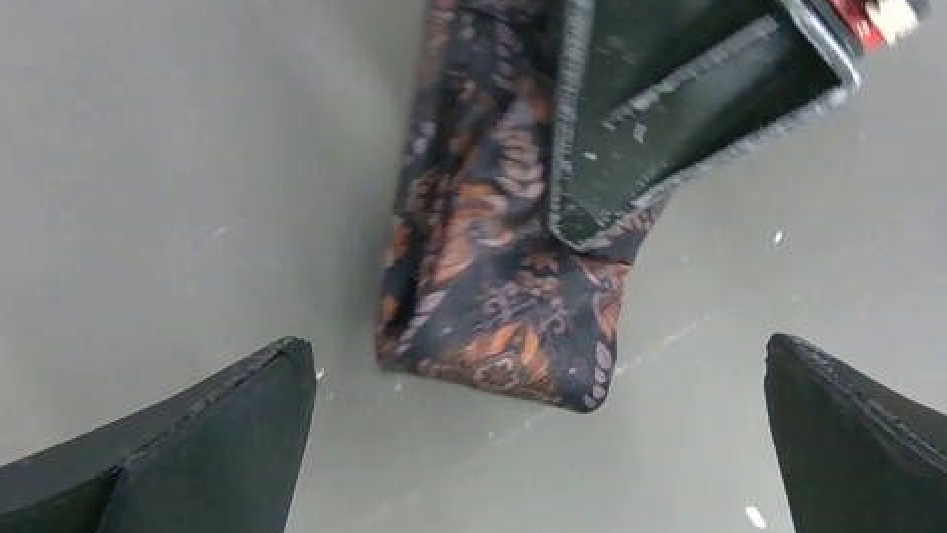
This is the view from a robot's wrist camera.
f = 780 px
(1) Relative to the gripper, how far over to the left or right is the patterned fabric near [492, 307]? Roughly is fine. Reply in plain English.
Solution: With respect to the gripper tips, the lateral displacement of the patterned fabric is 0.01 m left.
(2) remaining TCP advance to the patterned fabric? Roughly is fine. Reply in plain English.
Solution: The approach-axis offset between the TCP and the patterned fabric is 0.04 m.
